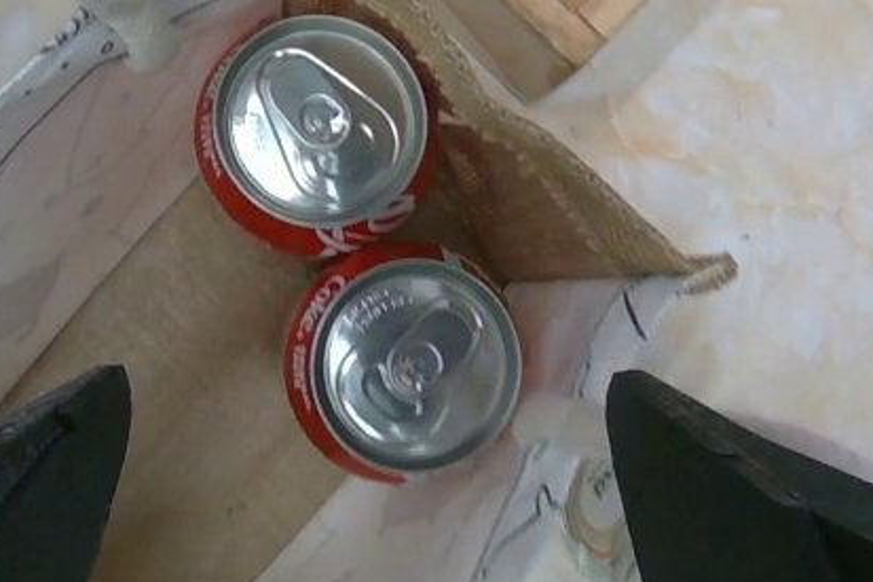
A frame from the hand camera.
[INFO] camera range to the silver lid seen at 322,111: 20.7 cm.
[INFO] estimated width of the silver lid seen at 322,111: 5.2 cm.
